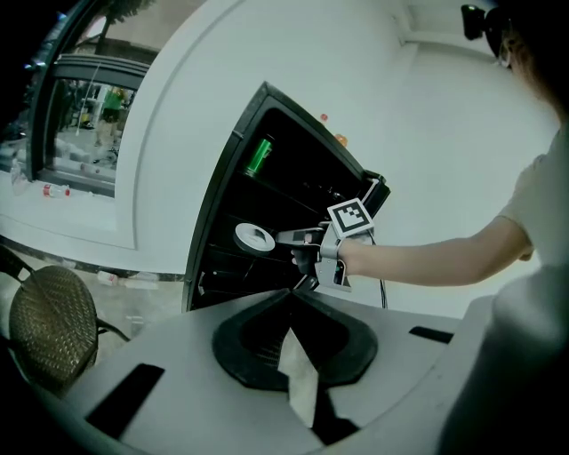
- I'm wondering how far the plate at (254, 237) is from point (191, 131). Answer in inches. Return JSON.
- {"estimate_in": 16.8}
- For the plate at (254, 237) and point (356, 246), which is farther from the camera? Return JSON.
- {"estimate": "plate at (254, 237)"}
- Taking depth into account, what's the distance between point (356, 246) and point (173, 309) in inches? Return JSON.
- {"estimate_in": 36.2}
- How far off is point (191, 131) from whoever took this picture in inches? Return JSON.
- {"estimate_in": 13.3}
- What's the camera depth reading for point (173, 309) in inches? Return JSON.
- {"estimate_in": 21.4}
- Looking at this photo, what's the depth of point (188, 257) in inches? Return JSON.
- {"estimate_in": 10.8}
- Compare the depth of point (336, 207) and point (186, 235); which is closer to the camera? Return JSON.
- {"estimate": "point (336, 207)"}
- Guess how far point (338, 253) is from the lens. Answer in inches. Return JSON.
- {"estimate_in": 8.5}
